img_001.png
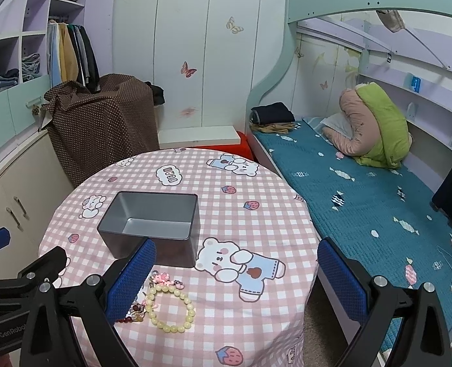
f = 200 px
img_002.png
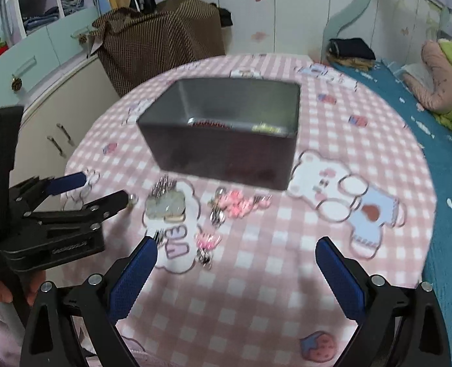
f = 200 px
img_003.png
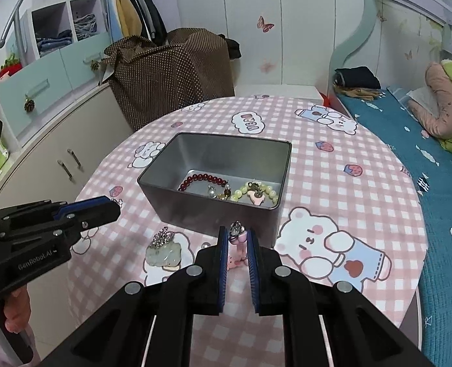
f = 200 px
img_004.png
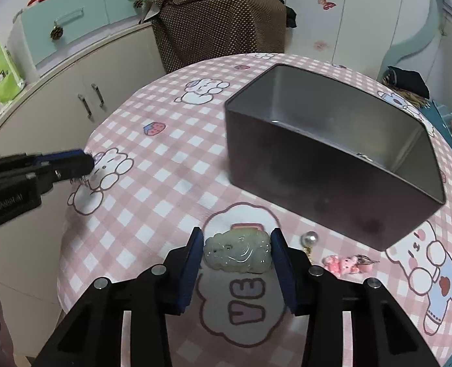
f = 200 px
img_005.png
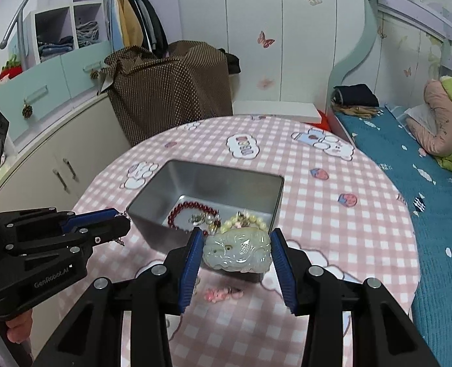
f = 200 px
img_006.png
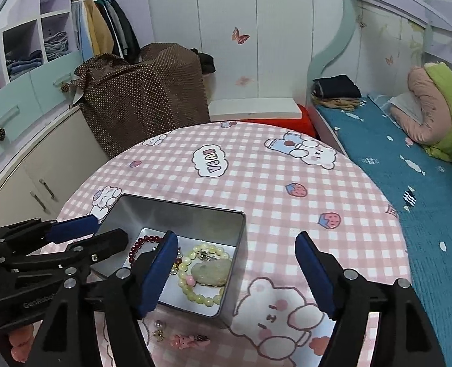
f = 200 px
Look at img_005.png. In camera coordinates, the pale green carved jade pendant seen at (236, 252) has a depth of 0.11 metres.
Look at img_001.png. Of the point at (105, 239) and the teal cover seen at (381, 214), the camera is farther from the teal cover seen at (381, 214).
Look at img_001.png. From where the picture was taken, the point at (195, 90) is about 1.48 metres away.
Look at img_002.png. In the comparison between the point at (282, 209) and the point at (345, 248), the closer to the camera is the point at (345, 248).
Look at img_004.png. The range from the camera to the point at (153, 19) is 0.65 metres.
